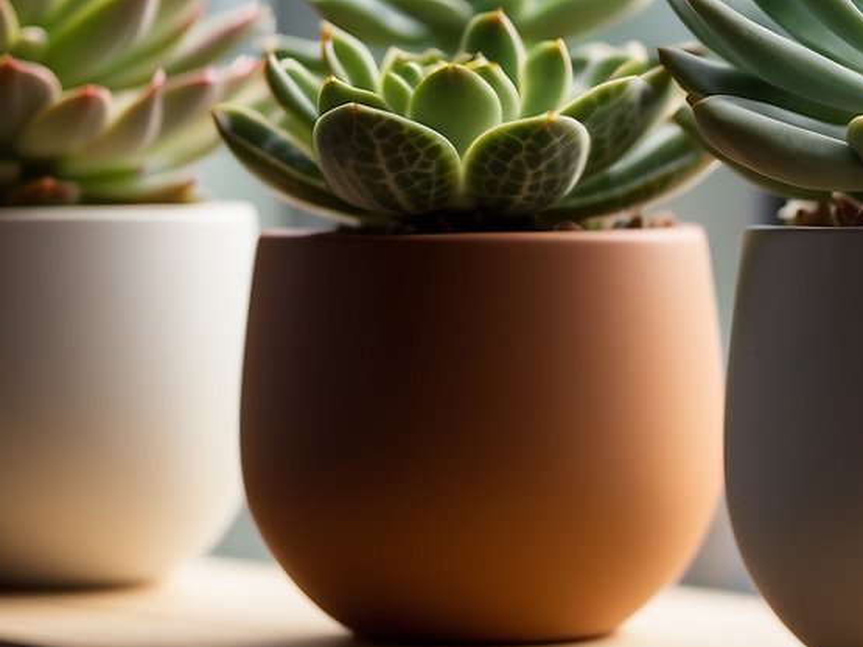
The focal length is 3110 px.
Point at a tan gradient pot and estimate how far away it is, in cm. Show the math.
Position in the image: (482, 426)
Edges: (241, 434), (720, 416)
Apparent size = sqrt((720 - 241)^2 + (434 - 416)^2) = 479 px
Actual size: about 9.1 cm
Distance = focal length * actual size / apparent size = 3110 * 9.1 / 479 = 59.1 cm
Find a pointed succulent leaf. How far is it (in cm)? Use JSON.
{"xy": [789, 61], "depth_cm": 53.2}
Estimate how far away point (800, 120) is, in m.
0.548
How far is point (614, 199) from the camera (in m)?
0.605
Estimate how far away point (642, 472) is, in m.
0.592
